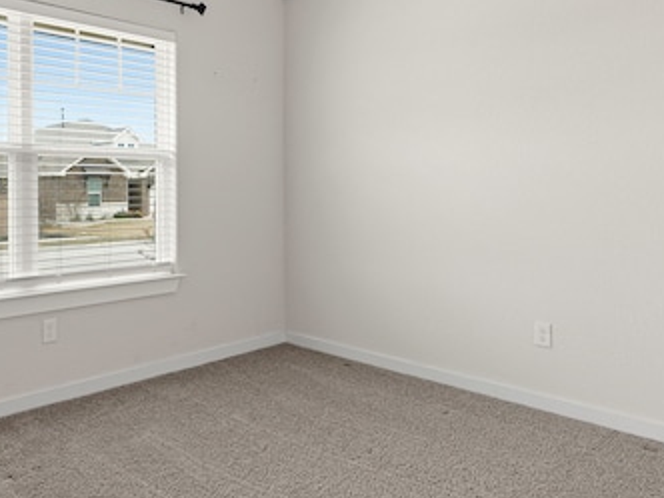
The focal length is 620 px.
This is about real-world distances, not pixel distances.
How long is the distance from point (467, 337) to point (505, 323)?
24 cm

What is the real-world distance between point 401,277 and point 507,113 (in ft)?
3.69

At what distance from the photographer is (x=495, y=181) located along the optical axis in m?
3.44

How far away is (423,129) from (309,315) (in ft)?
4.89

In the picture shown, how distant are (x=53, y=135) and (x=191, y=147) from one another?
896 mm

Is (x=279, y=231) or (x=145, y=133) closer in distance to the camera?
(x=145, y=133)

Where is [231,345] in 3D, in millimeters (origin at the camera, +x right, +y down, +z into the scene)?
(-670, 614, 4043)

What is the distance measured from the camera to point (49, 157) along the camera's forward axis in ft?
9.67

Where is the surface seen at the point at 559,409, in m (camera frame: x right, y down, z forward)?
(1.07, 0.76, 3.35)

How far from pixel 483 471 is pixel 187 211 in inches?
81.7

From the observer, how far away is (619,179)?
307 centimetres

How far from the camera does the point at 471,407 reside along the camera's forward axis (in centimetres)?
338

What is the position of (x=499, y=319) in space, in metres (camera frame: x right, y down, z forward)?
(0.85, 0.35, 3.51)

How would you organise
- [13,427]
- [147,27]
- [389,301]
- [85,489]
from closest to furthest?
[85,489] < [13,427] < [147,27] < [389,301]

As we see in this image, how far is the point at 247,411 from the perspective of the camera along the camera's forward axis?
3151 mm

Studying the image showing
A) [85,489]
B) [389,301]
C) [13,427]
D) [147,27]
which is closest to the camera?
[85,489]

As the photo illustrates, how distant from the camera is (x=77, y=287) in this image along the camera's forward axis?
123 inches

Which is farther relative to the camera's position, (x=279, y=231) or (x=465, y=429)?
(x=279, y=231)

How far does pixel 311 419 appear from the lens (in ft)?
10.2

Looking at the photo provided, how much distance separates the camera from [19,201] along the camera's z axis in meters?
2.86

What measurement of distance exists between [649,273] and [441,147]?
1180 millimetres

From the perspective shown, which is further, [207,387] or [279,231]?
[279,231]

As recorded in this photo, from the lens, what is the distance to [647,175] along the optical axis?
9.83 feet
